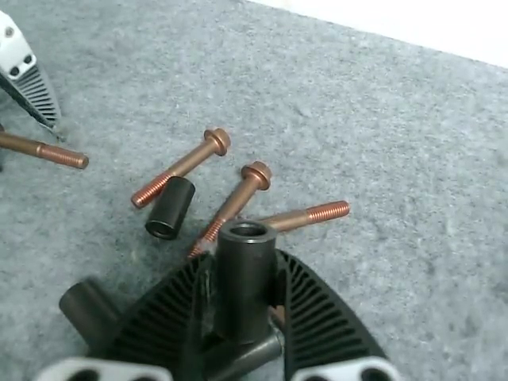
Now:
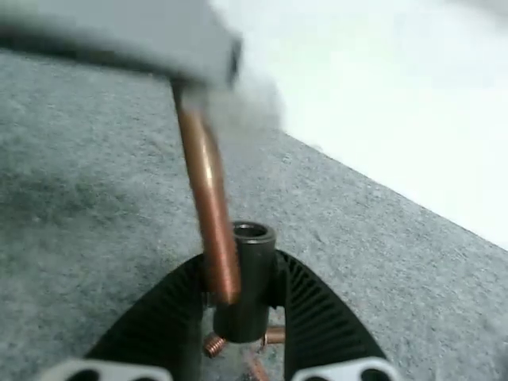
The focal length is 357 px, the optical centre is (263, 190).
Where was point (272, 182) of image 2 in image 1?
[238, 62]
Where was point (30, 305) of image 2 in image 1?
out of view
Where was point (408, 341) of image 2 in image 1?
[412, 197]
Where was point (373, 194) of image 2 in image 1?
[359, 45]
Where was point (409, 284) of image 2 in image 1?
[409, 137]
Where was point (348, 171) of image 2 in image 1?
[327, 25]
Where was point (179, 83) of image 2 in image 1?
moved
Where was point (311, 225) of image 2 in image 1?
[290, 100]
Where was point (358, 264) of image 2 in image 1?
[349, 130]
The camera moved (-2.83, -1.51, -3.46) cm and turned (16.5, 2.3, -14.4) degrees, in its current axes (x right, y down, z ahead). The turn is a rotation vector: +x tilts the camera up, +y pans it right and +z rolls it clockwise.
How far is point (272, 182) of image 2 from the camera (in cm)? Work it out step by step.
Match in image 1: (238, 62)
Lens distortion: small
Without the rotation = (238, 62) rotated by (-16.5, -2.3, 14.4) degrees = (244, 165)
Disparity in x = 244 - 272 = -28 px
Pixels from centre = 244 - 263 = -19 px
Depth = (focal length · move right - pixels from centre · move ahead) / disparity = (357 · (-2.83) - (-19) · (-3.46)) / (-28) = (-1010.31 - 65.74) / (-28) = -1076.05 / (-28) = 38.4 cm
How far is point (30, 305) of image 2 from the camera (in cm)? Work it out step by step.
Match in image 1: out of view, so can't triangulate
Depth by eye ≈ 19.8 cm
